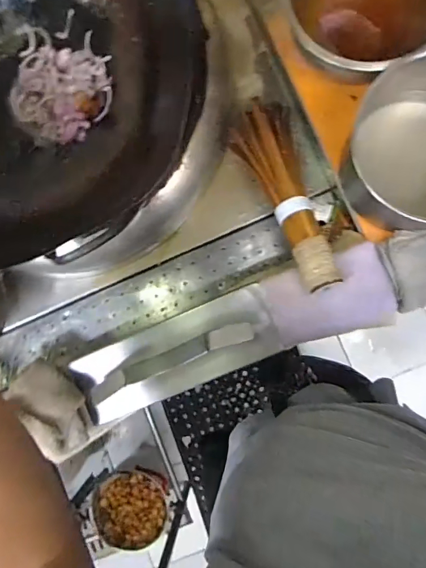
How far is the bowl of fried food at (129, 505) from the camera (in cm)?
109.6
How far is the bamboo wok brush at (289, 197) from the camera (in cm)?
56.0
